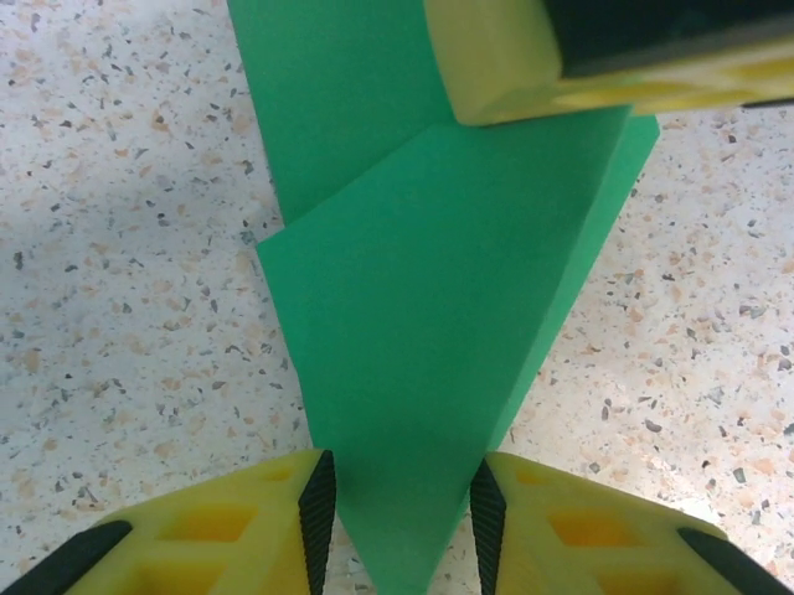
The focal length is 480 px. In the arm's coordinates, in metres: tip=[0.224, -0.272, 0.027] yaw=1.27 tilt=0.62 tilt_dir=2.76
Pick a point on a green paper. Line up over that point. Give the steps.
Green paper: at (426, 285)
Spot straight below the gripper: (400, 460)
Error right in the picture ~ 0.005 m
Error up in the picture ~ 0.038 m
Picture right, in the arm's axes = (cos(yaw), sin(yaw)) = (cos(1.27), sin(1.27)) = (0.296, 0.955)
Picture up, in the arm's axes = (-sin(yaw), cos(yaw)) = (-0.955, 0.296)
Move = error right * picture right + error up * picture up = 0.005 * (0.296, 0.955) + 0.038 * (-0.955, 0.296) = (-0.035, 0.016) m
New position = tip + move = (0.224, -0.272) + (-0.035, 0.016) = (0.189, -0.256) m
Distance to move = sqrt((-0.035)**2 + 0.016**2) = 0.038 m
Lined up before the move (within 0.02 m)? 0.038 >= 0.02, so no
